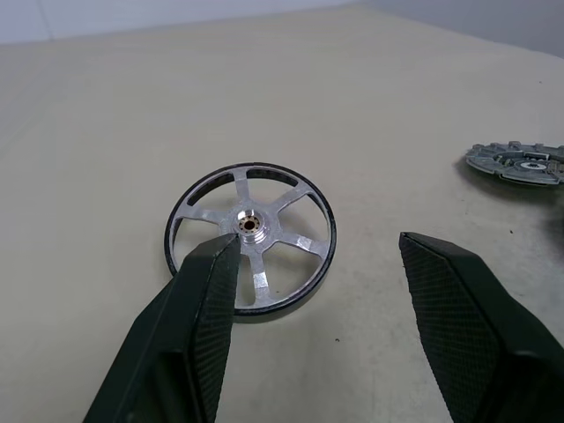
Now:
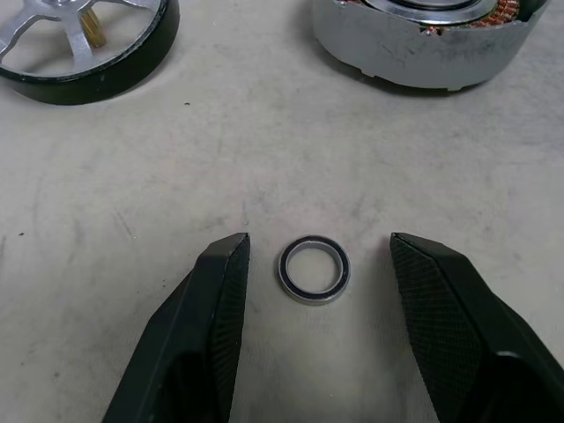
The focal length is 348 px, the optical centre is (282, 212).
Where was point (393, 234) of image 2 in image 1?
on the gripper
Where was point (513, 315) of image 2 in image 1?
on the gripper
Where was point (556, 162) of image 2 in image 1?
out of view
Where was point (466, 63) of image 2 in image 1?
out of view
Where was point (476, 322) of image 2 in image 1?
on the gripper
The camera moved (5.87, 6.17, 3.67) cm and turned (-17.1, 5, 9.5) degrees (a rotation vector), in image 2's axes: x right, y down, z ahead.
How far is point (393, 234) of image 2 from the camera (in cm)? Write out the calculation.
Same point in image 1: it moves with the camera, so can't triangulate
Depth by eye ~ 10.3 cm
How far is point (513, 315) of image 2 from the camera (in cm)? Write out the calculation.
Same point in image 1: it moves with the camera, so can't triangulate
Depth by eye ~ 6.2 cm
